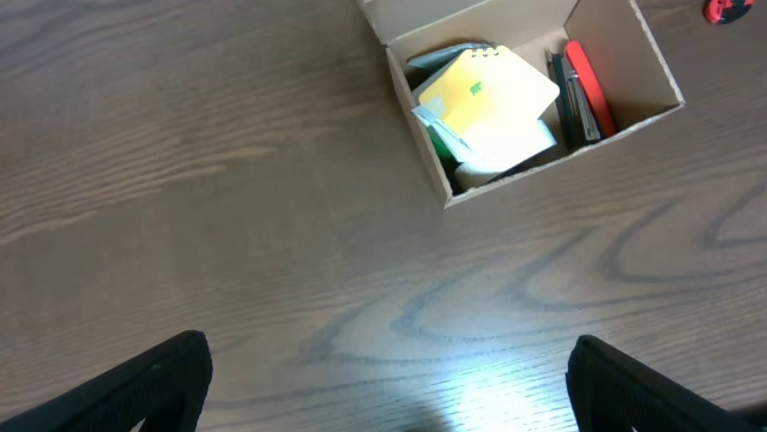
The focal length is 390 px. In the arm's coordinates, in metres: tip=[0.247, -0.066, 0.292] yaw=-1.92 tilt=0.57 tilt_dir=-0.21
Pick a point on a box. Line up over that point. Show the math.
Box: at (420, 25)
Going straight down, the gripper lands at: (411, 281)
Gap right in the image: about 0.009 m
Gap up in the image: about 0.211 m
Image right, in the arm's axes = (cos(yaw), sin(yaw)) = (cos(-1.92), sin(-1.92)) = (-0.342, -0.940)
Image up, in the arm's axes = (-sin(yaw), cos(yaw)) = (0.940, -0.342)
Move = gap right * image right + gap up * image up = 0.009 * (-0.342, -0.940) + 0.211 * (0.940, -0.342) = (0.195, -0.081) m
New position = tip + move = (0.247, -0.066) + (0.195, -0.081) = (0.442, -0.147) m
Distance to move = sqrt(0.195^2 + (-0.081)^2) = 0.211 m
Already lined up (within 0.02 m)? 0.211 >= 0.02, so no
